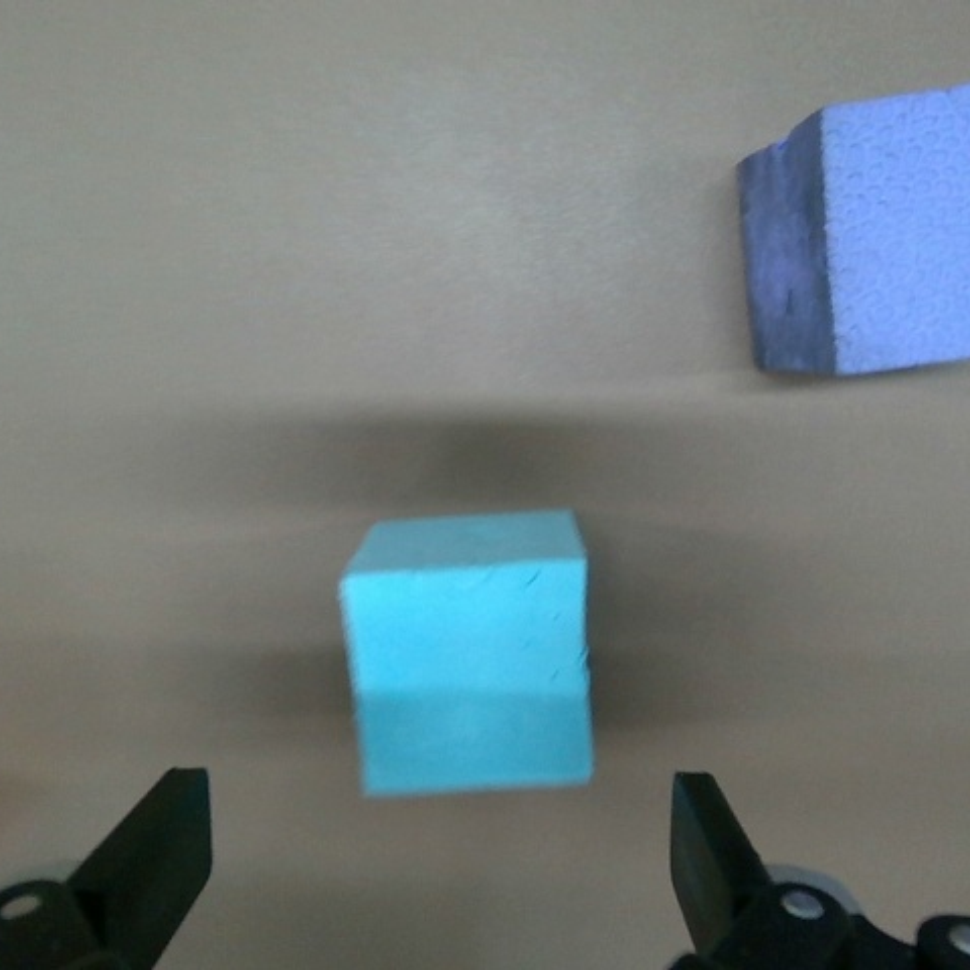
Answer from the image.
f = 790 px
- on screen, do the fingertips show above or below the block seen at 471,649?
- In the image, the fingertips are below the block seen at 471,649.
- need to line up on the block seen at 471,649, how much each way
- Move 0.005 m to the right and 0.021 m up to align with the block seen at 471,649.
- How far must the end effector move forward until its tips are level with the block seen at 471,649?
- 0.032 m along the approach axis.
